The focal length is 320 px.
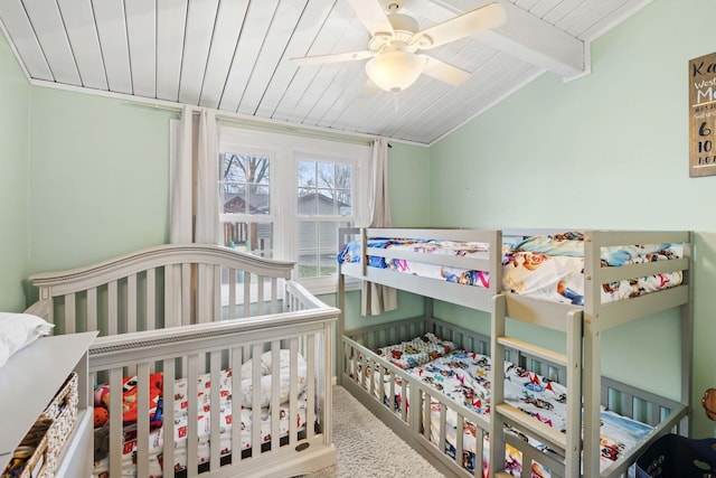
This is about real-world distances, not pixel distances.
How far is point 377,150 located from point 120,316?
2473 millimetres

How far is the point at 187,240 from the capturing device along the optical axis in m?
2.31

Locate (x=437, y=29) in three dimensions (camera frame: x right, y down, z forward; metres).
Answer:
(0.33, -0.87, 1.33)

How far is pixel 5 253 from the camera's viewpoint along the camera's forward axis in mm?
1656

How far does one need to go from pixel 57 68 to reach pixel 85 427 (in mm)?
2023

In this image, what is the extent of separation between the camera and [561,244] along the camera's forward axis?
1.48 meters

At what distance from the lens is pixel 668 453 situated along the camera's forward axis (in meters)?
1.63

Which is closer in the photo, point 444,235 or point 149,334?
point 149,334

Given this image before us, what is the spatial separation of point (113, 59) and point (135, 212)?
949 mm

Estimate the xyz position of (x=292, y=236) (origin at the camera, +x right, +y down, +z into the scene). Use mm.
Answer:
(-578, -20, 2824)

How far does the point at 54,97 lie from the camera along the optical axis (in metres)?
2.01

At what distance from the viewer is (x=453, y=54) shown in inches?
86.6

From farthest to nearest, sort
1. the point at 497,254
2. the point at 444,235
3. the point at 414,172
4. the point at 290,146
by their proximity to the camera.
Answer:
1. the point at 414,172
2. the point at 290,146
3. the point at 444,235
4. the point at 497,254

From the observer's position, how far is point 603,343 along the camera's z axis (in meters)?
2.23

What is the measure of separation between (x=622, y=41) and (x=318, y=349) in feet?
9.24

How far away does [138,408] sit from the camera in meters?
1.42

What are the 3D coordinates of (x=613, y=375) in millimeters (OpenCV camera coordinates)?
(1732, 925, 2168)

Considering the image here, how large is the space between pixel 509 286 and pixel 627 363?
130 centimetres

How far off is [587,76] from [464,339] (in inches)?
93.3

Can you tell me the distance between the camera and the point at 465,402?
2.20 metres

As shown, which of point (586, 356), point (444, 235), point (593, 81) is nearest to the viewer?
point (586, 356)

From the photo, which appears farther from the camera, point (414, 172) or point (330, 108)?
point (414, 172)

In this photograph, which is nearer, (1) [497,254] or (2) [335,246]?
(1) [497,254]
